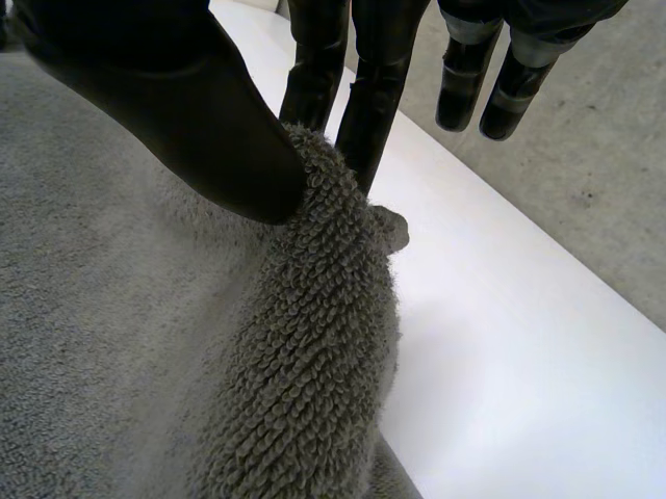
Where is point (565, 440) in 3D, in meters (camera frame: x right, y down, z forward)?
(0.192, 0.158, 0.331)

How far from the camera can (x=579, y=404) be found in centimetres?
35.8

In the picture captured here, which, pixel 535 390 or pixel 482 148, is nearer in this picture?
pixel 535 390

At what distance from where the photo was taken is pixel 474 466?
11.82 inches

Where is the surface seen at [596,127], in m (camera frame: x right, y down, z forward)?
(0.361, -0.161, 0.548)

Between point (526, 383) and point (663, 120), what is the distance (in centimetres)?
39.0

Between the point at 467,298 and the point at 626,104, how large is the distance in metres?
0.361

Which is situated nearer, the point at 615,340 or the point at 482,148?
the point at 615,340

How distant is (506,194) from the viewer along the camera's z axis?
65.0 centimetres

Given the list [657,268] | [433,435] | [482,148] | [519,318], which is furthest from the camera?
[482,148]

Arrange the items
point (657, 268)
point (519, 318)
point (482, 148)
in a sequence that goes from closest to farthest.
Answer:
point (519, 318)
point (657, 268)
point (482, 148)

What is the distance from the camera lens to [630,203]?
53.5cm

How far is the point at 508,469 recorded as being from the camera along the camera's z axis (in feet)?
1.001

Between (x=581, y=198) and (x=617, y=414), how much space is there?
319mm

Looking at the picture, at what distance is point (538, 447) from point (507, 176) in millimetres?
436

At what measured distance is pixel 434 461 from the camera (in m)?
0.296

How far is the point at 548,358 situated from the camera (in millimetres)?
389

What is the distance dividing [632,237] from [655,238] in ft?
0.079

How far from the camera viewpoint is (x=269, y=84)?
566 millimetres

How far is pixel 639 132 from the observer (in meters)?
0.516

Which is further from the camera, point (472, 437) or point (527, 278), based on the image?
point (527, 278)

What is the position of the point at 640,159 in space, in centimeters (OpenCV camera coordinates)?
(39.8, -11.1, 51.9)

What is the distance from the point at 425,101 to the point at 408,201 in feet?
1.059
